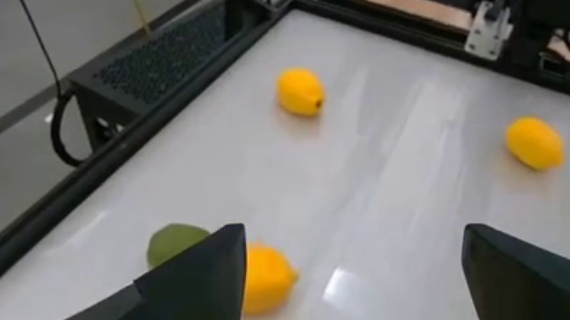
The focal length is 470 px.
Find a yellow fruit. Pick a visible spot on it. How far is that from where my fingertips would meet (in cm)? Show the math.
Where the fingertips would meet: pixel (356, 253), depth: about 11.0 cm
Yellow fruit: pixel (531, 137), depth: about 52.8 cm
Forward = object depth - fingertip depth = 52.8 - 11.0 = 41.8 cm
Right of the fingertips: about 23.8 cm
Down from the fingertips: about -5.8 cm
Distance = sqrt(forward^2 + right^2 + down^2) = sqrt(41.8^2 + 23.8^2 + (-5.8)^2) = 48.4 cm
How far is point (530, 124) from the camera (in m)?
0.54
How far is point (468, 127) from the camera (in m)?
0.59
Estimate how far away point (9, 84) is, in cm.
181.0
